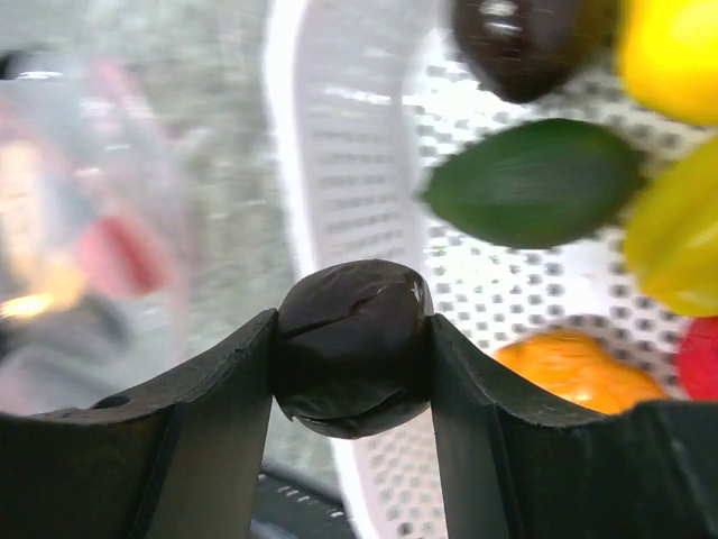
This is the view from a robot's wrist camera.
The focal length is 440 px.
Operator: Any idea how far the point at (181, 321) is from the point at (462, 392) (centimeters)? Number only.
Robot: 41.4
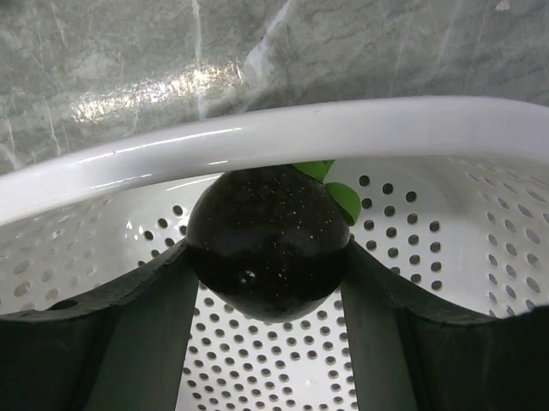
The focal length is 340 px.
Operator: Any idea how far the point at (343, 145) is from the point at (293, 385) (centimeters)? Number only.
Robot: 19.7
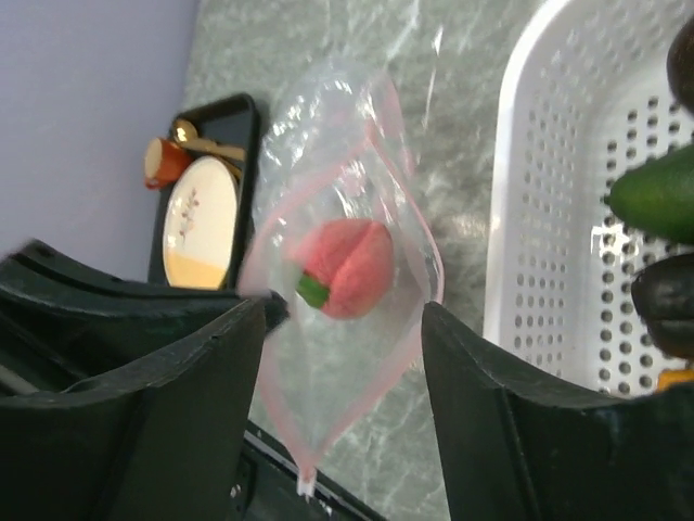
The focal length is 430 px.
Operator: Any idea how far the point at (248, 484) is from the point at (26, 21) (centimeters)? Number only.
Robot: 68.2
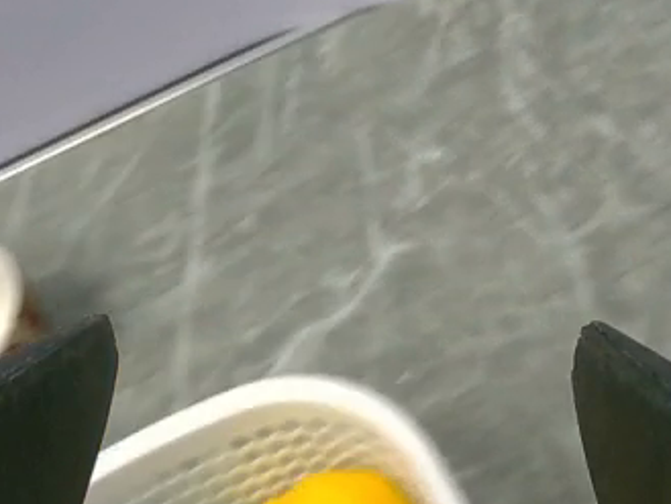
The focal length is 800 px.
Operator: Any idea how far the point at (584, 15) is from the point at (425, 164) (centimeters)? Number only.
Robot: 14.2
